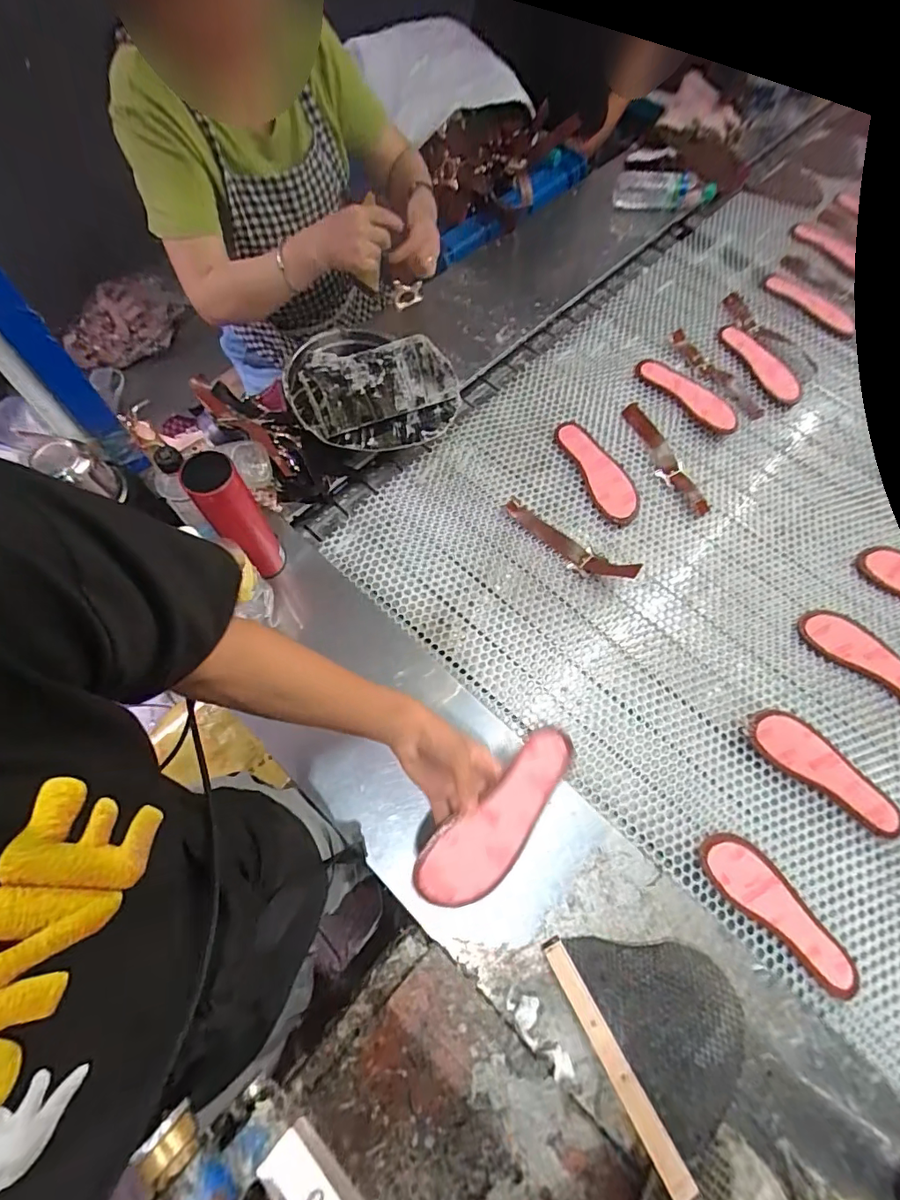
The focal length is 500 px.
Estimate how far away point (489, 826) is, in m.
0.54
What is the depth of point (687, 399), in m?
0.95
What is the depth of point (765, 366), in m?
1.00
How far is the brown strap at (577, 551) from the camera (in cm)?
82.2
